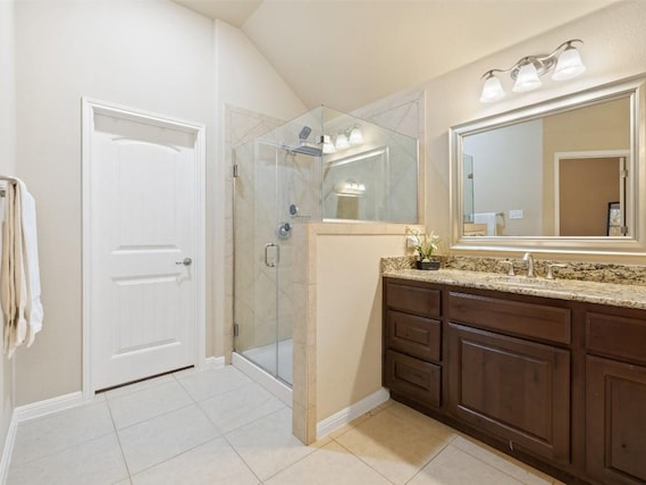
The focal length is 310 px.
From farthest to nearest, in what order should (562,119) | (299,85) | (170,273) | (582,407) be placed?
(299,85) → (170,273) → (562,119) → (582,407)

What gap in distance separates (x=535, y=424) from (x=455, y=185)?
1495mm

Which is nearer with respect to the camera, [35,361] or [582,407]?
[582,407]

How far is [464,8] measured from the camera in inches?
75.1

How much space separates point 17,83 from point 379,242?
7.83 ft

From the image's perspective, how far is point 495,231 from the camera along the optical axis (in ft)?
6.78

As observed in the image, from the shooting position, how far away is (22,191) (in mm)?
1397

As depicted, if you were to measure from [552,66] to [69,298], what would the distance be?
3.30m

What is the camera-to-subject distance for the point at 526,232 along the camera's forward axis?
75.6 inches

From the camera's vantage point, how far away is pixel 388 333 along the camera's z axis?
2031mm

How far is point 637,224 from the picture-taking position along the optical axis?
1.54 m

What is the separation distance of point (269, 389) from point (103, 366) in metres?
1.18

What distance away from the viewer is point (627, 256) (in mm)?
1561

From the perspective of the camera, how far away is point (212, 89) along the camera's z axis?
105 inches

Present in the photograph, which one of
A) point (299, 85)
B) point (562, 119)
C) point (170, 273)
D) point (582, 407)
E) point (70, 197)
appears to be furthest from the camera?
point (299, 85)

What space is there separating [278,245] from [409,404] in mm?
1454

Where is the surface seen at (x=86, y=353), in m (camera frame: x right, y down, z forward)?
(-1.57, 0.74, 2.12)

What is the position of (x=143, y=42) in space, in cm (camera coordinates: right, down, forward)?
(-133, -149, 236)

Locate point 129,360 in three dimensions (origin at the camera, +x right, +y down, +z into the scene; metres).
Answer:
(-1.44, 0.88, 2.36)

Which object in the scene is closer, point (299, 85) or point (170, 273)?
point (170, 273)

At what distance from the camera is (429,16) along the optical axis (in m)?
2.04

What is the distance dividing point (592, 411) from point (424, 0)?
2408 millimetres
